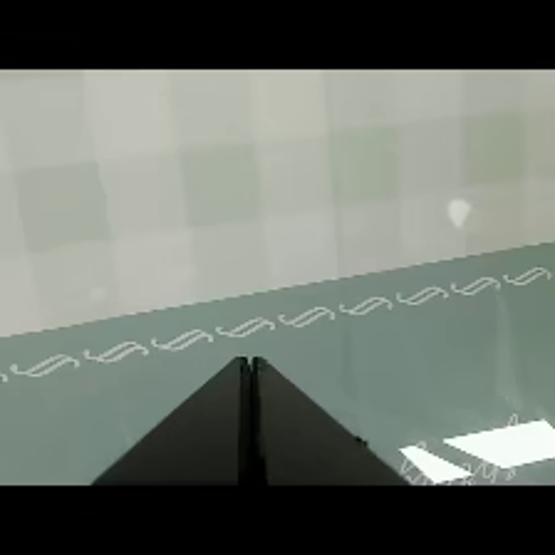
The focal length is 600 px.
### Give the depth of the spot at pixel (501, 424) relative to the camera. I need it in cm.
Somewhere near 37.2 cm.

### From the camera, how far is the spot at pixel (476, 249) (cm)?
Around 34.5 cm.

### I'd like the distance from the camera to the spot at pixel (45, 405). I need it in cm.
30.3 cm or so.

